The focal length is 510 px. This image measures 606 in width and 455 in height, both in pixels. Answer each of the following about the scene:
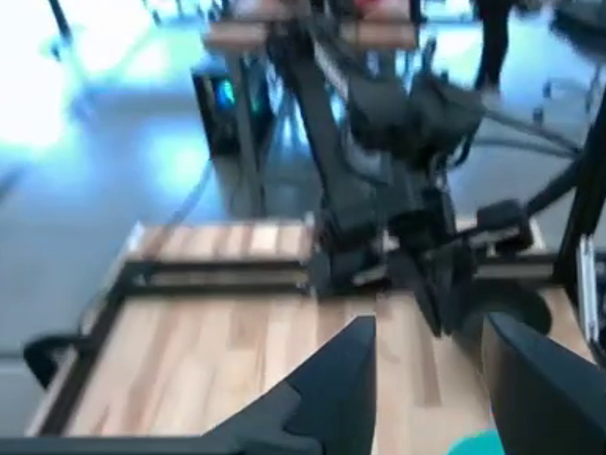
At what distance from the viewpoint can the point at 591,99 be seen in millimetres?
3028

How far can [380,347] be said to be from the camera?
0.74 meters

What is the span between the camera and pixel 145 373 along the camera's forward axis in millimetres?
752

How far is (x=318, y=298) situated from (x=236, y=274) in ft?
0.49

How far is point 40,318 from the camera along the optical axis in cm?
211.0

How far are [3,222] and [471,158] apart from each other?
2.37m

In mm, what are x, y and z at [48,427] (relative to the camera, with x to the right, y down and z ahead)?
(-319, 254, 687)

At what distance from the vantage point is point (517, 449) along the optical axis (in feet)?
0.27

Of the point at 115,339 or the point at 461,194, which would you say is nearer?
the point at 115,339

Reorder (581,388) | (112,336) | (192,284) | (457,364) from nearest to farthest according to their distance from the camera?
(581,388), (457,364), (112,336), (192,284)

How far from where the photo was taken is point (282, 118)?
9.199 feet

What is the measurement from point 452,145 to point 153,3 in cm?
545.2

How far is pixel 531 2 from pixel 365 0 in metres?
0.71

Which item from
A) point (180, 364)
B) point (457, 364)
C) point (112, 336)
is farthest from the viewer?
point (112, 336)

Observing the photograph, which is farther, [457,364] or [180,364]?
[180,364]

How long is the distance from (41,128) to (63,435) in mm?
3177

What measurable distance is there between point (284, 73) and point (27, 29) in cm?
499.5

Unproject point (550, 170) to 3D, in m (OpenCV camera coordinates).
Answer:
(1.325, -0.308, 2.587)

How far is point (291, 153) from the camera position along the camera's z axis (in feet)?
9.34

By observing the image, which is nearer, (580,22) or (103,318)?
(103,318)

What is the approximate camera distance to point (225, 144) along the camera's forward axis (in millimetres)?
2905

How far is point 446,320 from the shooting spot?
437 millimetres

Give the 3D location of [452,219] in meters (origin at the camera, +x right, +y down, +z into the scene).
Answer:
(0.140, -0.007, 0.464)
